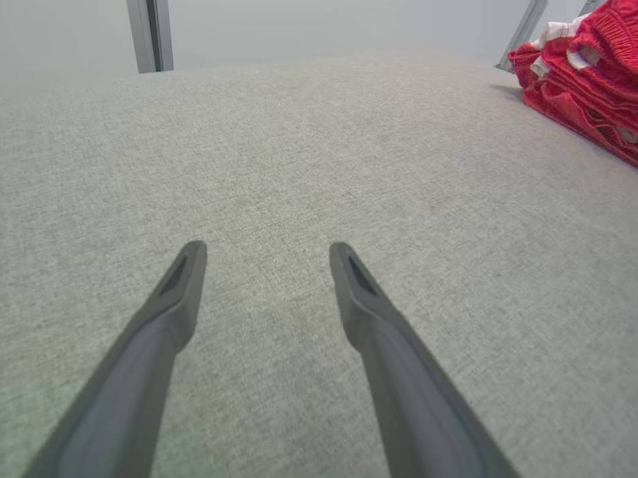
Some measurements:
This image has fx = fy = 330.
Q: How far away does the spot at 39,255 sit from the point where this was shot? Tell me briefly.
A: The distance between the lens and the spot at 39,255 is 119 mm.
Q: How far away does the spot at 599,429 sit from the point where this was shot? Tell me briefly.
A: The distance between the lens and the spot at 599,429 is 128 mm.
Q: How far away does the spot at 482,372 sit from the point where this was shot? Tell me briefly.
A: The distance between the lens and the spot at 482,372 is 131 mm.
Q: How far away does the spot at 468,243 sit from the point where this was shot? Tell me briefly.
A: The distance between the lens and the spot at 468,243 is 175 mm.
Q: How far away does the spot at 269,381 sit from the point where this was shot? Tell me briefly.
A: The distance between the lens and the spot at 269,381 is 109 mm.
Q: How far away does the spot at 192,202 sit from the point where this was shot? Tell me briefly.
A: The distance between the lens and the spot at 192,202 is 155 mm.
